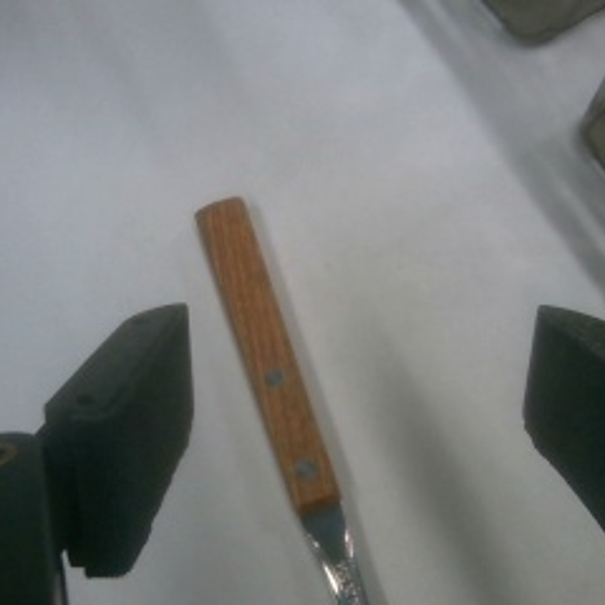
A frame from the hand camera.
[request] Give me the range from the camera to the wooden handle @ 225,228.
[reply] I'd estimate 172 mm.
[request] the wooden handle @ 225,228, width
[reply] I'd estimate 14 mm.
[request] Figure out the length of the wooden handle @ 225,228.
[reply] My estimate is 97 mm.
